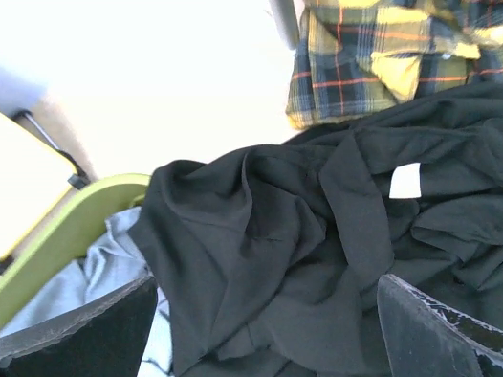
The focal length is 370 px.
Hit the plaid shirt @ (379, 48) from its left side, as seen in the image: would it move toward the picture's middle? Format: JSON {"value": "no"}
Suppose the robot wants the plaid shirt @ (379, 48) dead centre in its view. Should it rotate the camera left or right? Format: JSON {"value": "right"}
